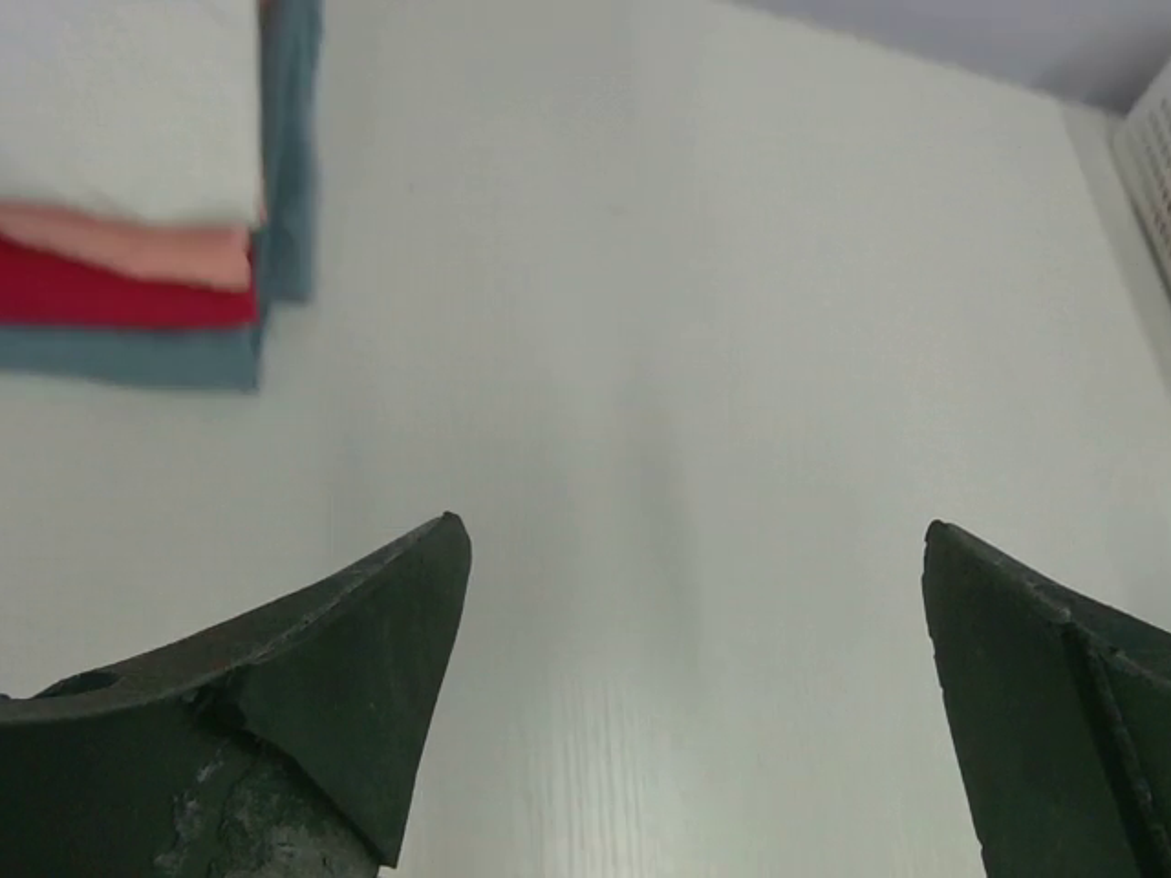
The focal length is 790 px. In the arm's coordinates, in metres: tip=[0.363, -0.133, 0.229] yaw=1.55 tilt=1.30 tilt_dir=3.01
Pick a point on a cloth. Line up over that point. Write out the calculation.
Cloth: at (207, 361)
Where the gripper would land: (489, 662)
Gap right in the image: about -0.125 m
Gap up in the image: about 0.103 m
Image right, in the arm's axes = (cos(yaw), sin(yaw)) = (cos(1.55), sin(1.55)) = (0.021, 1.000)
Image up, in the arm's axes = (-sin(yaw), cos(yaw)) = (-1.000, 0.021)
Move = gap right * image right + gap up * image up = -0.125 * (0.021, 1.000) + 0.103 * (-1.000, 0.021) = (-0.106, -0.123) m
Goal = tip + move = (0.363, -0.133) + (-0.106, -0.123) = (0.257, -0.256) m
Distance to move = sqrt((-0.106)^2 + (-0.123)^2) = 0.162 m
Lined up to begin with (within 0.02 m)? 0.162 >= 0.02, so no
